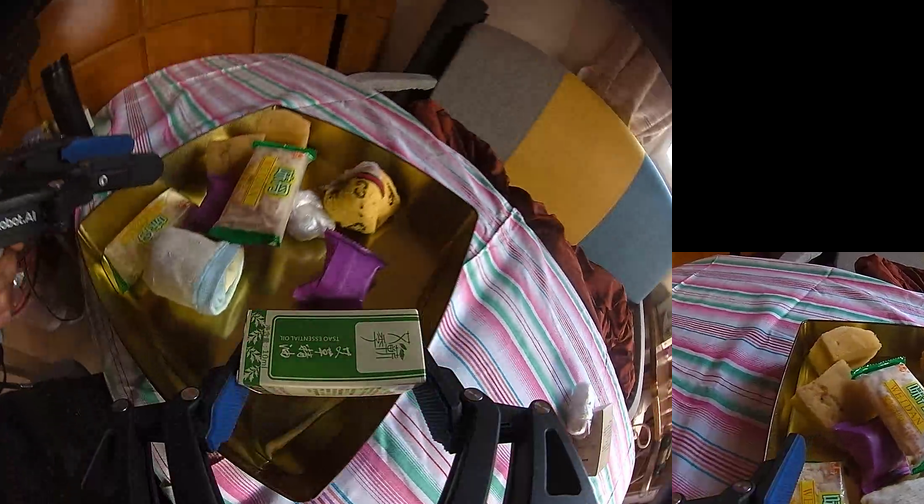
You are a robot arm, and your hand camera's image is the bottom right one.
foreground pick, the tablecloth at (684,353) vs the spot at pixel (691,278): The tablecloth at (684,353)
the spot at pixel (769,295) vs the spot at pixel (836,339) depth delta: 0.192 m
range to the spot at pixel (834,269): 0.492 m
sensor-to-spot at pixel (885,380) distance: 0.208 m
